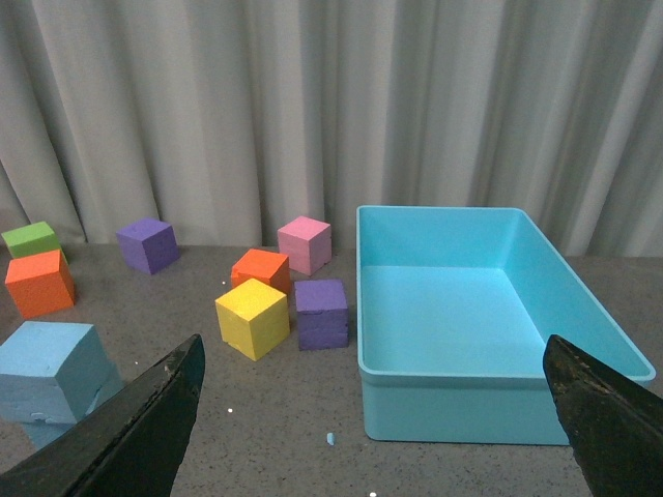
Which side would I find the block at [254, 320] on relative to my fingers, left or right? left
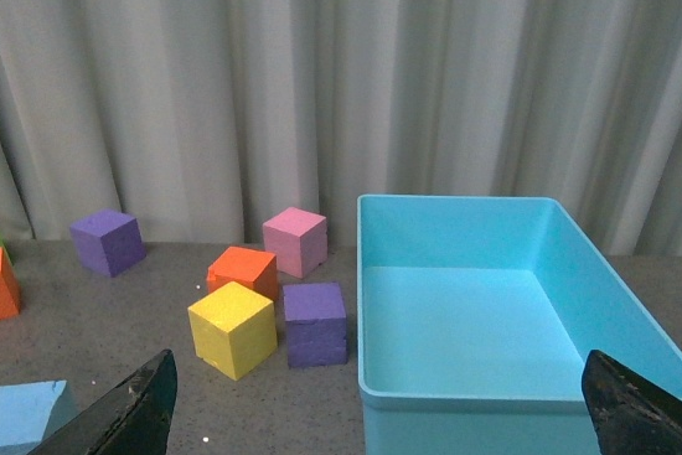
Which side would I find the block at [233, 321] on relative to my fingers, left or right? left
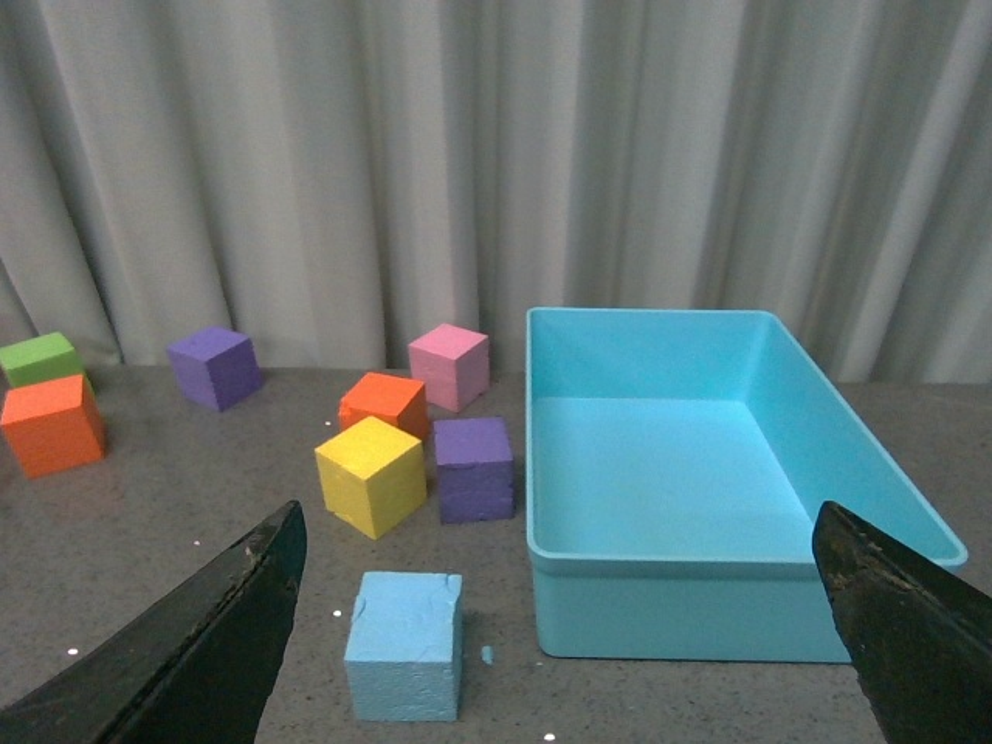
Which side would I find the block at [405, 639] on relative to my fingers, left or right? left
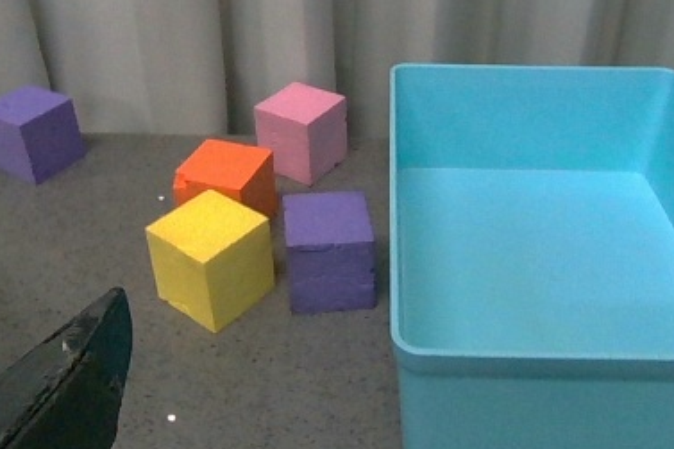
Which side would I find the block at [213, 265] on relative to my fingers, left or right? left
